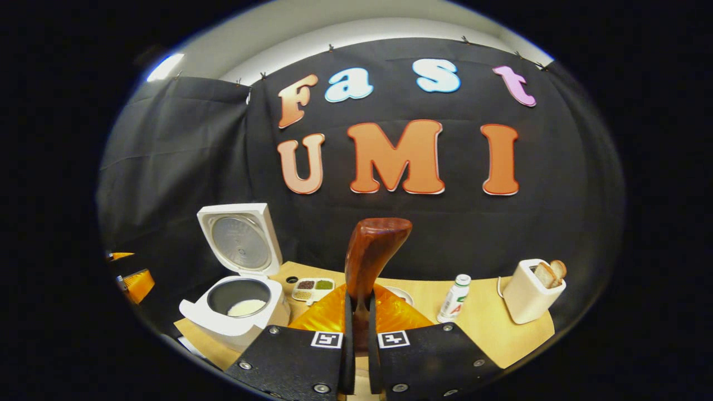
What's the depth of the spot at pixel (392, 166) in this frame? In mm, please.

653 millimeters.

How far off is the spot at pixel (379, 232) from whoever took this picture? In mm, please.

82 millimeters.

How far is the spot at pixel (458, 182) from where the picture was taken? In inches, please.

22.6 inches.

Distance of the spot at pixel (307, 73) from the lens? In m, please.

0.716 meters.

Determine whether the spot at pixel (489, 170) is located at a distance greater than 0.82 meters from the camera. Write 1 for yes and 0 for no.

0

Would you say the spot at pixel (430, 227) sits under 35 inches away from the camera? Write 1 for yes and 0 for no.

1

